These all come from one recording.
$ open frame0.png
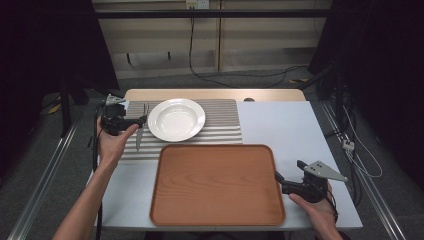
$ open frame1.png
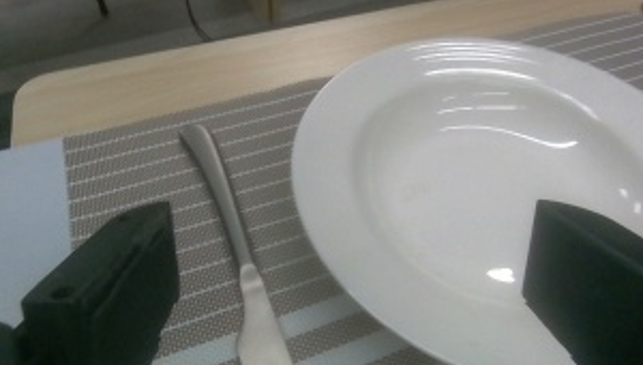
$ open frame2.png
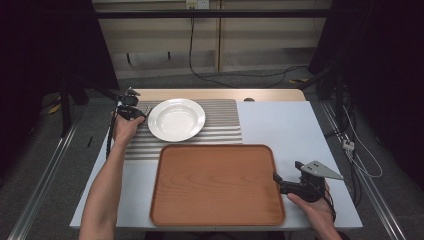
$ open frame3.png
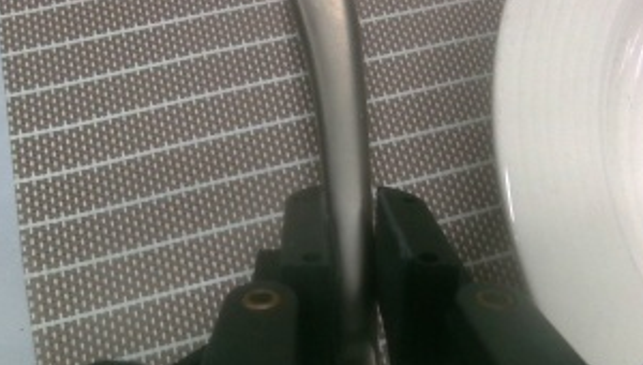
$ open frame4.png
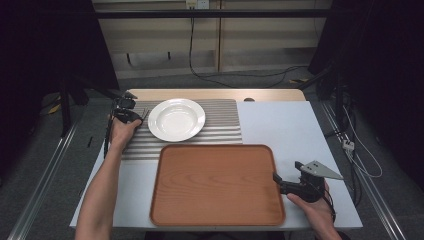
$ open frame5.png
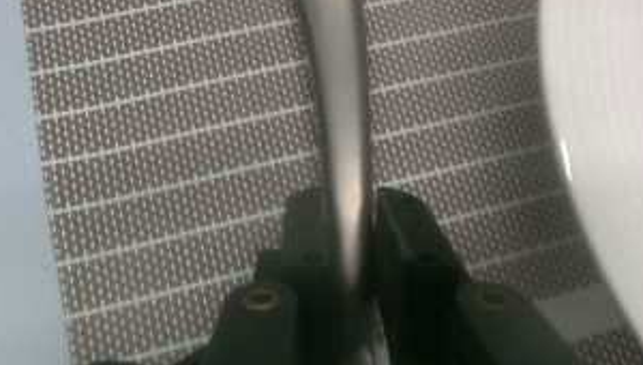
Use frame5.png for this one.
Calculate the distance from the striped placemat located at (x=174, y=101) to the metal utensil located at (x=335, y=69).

Approx. 1.7 inches.

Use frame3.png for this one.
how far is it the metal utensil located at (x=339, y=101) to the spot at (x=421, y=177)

Approx. 1.2 inches.

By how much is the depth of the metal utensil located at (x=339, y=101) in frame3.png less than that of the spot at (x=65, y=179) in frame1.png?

5.4 inches.

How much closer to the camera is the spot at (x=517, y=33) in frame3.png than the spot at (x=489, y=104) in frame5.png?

1.0 inches.

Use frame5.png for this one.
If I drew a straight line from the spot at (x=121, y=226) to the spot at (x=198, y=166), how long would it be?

Approx. 0.9 inches.

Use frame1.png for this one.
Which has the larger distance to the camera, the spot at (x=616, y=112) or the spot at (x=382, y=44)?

The spot at (x=382, y=44).

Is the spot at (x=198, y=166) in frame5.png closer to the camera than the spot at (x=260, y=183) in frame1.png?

Yes.

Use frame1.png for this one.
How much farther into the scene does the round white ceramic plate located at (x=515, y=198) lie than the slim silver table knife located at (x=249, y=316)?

Approx. 1.7 inches.

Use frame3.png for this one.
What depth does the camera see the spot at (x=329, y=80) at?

Approx. 4.7 inches.

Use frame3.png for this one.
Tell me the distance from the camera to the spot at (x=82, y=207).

Approx. 4.7 inches.

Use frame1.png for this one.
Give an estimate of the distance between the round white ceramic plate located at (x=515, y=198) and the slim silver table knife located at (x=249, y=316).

Approx. 6.0 inches.

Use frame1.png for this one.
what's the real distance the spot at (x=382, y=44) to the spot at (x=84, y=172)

Approx. 9.5 inches.

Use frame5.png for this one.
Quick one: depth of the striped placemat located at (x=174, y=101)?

Approx. 4.7 inches.

